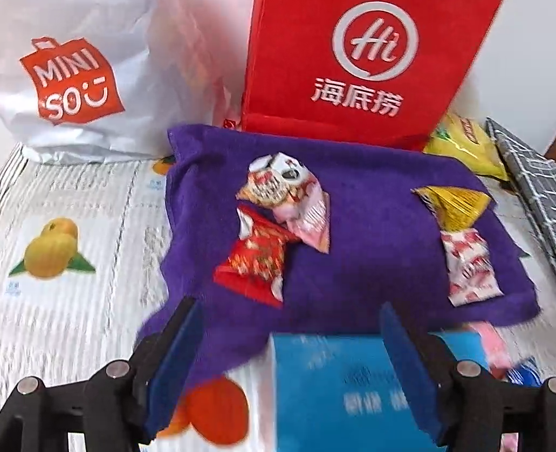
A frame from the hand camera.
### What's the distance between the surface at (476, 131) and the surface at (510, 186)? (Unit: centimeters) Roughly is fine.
Approximately 11 centimeters.

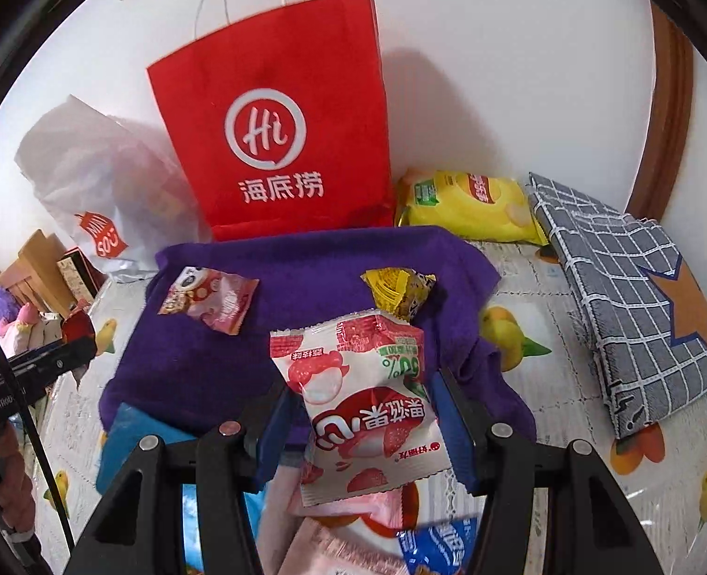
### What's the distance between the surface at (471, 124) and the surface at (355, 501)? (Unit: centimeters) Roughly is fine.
Approximately 42 centimeters.

